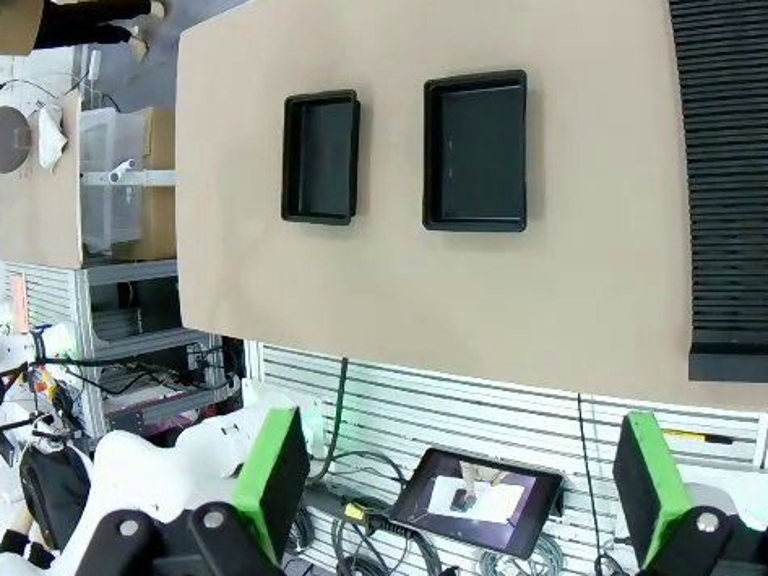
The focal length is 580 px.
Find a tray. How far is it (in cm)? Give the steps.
Location: (473, 112)
Edge pixels: (424, 150), (525, 150)
Size in the image = 525 - 424 = 101 px
Actual size ≈ 12.8 cm
Distance from the camera = focal length * actual size / size in the image = 580 * 12.8 / 101 = 73.5 cm
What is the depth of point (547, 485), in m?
0.824
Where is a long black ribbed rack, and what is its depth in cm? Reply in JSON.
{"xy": [754, 31], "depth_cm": 51.5}
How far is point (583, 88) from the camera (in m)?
0.639
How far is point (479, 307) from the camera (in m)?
0.734
